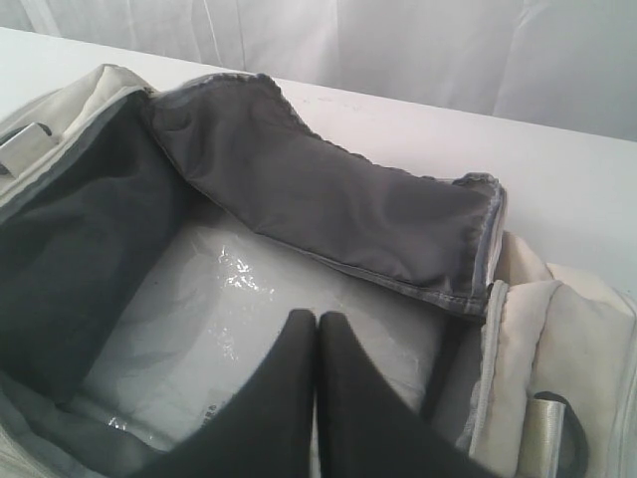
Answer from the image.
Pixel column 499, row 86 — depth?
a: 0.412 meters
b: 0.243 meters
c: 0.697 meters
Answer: c
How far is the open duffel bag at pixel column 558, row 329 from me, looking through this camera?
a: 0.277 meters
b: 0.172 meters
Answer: a
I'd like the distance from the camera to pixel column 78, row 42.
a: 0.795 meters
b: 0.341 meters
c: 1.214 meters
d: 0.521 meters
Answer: a
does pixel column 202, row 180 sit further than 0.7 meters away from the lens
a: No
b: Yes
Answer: a
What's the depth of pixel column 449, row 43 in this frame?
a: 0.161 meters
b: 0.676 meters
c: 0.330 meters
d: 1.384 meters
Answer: b
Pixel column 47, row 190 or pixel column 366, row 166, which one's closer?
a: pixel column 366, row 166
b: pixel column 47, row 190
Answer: b
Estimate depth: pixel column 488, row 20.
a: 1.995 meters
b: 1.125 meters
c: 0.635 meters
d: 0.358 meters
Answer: c
